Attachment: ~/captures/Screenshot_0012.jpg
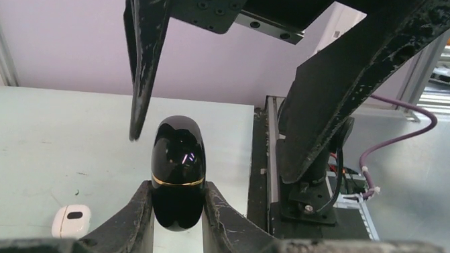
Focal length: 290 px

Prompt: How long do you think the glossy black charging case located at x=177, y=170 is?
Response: 5.2 cm.

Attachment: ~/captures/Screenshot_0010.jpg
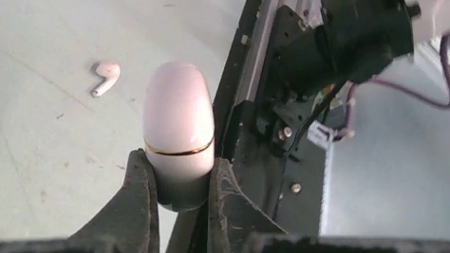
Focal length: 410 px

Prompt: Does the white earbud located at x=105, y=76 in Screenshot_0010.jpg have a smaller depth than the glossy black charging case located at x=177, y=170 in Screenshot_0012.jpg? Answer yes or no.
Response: No.

